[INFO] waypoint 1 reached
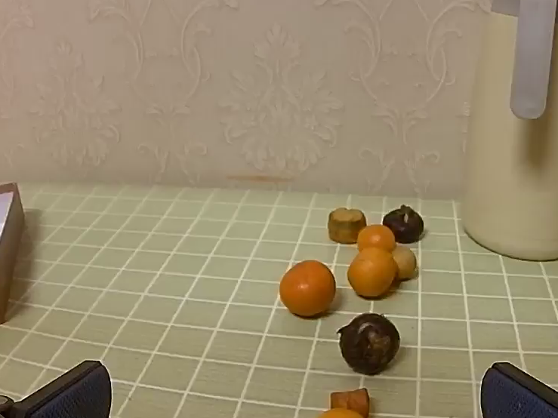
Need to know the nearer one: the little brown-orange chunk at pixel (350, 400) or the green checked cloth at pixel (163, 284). the little brown-orange chunk
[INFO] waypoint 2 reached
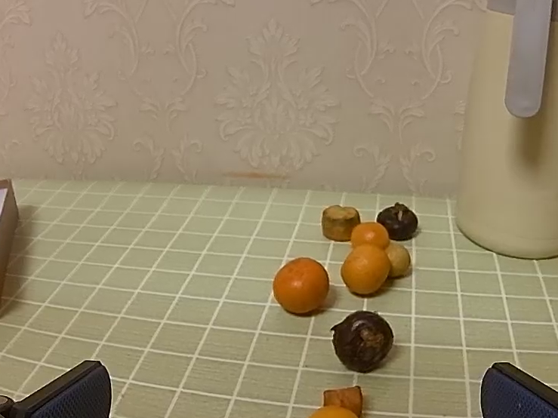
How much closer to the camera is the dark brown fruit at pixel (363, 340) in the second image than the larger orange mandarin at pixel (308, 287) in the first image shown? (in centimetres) 5.7 cm
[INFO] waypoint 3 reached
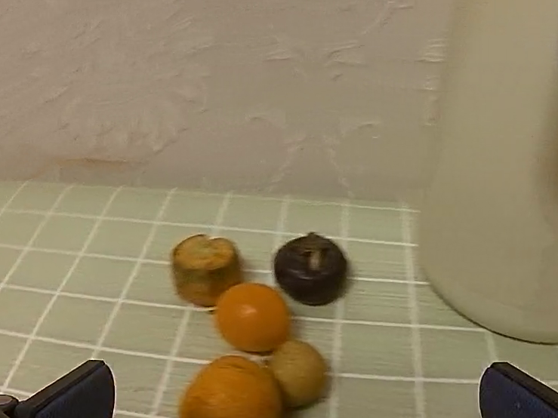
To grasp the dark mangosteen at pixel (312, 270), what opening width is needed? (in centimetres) 3.8 cm
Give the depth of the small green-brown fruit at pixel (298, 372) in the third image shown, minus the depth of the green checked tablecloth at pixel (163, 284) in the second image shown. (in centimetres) -25.0 cm
